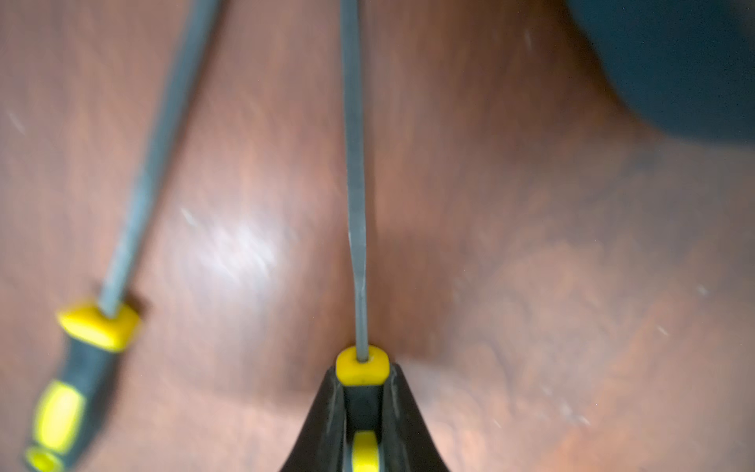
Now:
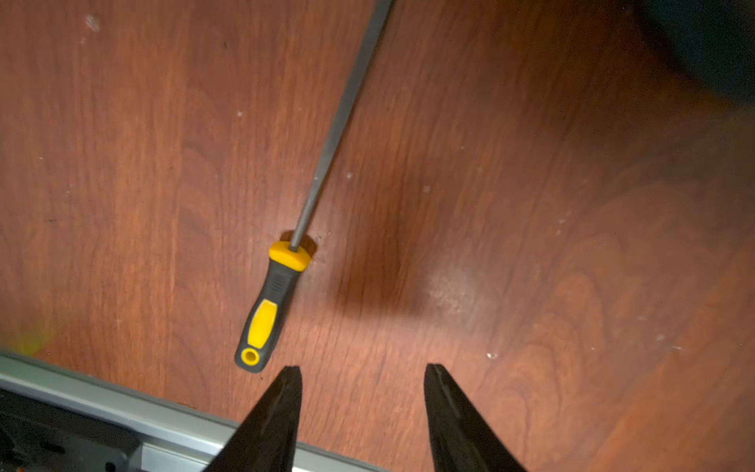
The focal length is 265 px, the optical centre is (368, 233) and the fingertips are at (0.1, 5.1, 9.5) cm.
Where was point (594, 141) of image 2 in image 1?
[494, 188]
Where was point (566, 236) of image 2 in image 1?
[465, 302]
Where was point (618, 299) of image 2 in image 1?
[523, 371]
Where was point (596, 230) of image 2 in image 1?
[498, 295]
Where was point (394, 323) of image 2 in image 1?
[264, 399]
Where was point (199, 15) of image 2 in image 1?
out of view
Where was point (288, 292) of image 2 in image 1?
[100, 373]
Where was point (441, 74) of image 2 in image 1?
[303, 93]
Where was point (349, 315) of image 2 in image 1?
[205, 392]
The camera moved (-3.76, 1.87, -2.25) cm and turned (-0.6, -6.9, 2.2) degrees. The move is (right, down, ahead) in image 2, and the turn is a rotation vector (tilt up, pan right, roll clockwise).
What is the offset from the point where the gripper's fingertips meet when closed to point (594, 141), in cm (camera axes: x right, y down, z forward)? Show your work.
Match in image 1: (494, 188)
Lens distortion: small
Corrected for the turn = (494, 188) rotated by (0.6, 6.9, -2.2) degrees = (534, 176)
Parallax in x = 534 − 594 = -60 px
Pixels from centre = 534 − 368 = 166 px
Depth = (focal length × move right − pixels from centre × move ahead) ÷ parallax = (265 × (-3.76) − 166 × (-2.25)) ÷ (-60) = (-996.4 − (-373.5)) ÷ (-60) = -622.9 ÷ (-60) = 10.4 cm
Right of the camera ≈ 8.9 cm
Down from the camera ≈ -3.4 cm
From the fingertips = (right, down, depth) − fingertips = (8.9, -3.4, 10.4) − (0.1, 5.1, 9.5) = (8.8, -8.5, 0.9) cm
Between the fingers? no
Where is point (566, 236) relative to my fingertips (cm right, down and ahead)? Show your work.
Match in image 1: (465, 302)
Lens distortion: small
Corrected for the turn = (465, 302) rotated by (0.6, 6.9, -2.2) degrees = (505, 298)
Parallax in y = 298 − 236 = 62 px
Pixels from centre = 298 − 233 = 65 px
Depth = (focal length × move down − pixels from centre × move ahead) ÷ parallax = (265 × 1.87 − 65 × (-2.25)) ÷ 62 = (495.55 − (-146.25)) ÷ 62 = 641.8 ÷ 62 = 10.4 cm
Right of the camera = (x − centre x) × depth ÷ focal length = (566 − 368) × 10.4 ÷ 265 = 7.8 cm
Down from the camera = (y − centre y) × depth ÷ focal length = (236 − 233) × 10.4 ÷ 265 = 0.1 cm
From the fingertips = (right, down, depth) − fingertips = (7.8, 0.1, 10.4) − (0.1, 5.1, 9.5) = (7.7, -5.0, 0.9) cm
Between the fingers? no
